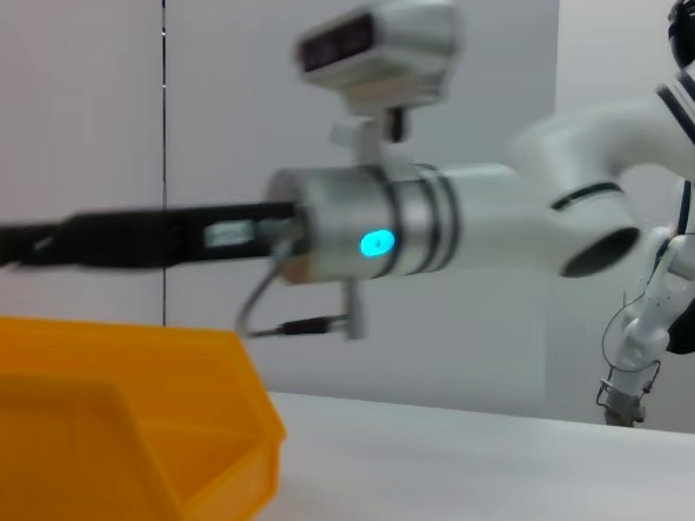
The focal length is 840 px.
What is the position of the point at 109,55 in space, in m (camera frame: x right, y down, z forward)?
(-0.224, -0.193, 0.792)

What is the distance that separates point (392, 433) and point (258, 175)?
308 millimetres

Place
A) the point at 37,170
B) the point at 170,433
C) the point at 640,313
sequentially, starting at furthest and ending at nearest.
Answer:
the point at 640,313, the point at 37,170, the point at 170,433

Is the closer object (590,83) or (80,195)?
(80,195)

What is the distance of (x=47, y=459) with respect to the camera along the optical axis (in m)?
0.402

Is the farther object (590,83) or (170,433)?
(590,83)

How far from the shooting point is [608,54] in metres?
2.280

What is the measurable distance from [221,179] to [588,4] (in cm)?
171.2

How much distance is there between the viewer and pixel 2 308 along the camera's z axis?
0.664 meters

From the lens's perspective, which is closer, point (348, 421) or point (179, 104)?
point (348, 421)

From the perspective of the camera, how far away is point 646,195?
7.670 feet

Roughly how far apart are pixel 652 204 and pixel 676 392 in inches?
21.28

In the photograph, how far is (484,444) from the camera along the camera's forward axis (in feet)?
2.256

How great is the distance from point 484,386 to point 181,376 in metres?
0.387

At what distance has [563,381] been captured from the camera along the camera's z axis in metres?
2.396

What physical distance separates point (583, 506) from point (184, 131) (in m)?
0.548

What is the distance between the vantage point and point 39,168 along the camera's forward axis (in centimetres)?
70.1

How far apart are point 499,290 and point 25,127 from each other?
0.448 metres

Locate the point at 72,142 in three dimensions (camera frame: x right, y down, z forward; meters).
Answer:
(-0.243, -0.104, 0.742)

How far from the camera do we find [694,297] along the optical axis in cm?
186.2

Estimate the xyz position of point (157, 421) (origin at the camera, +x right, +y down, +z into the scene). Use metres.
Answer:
(-0.117, 0.100, 0.521)

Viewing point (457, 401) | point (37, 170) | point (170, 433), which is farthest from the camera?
point (457, 401)

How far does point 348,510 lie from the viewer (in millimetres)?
549
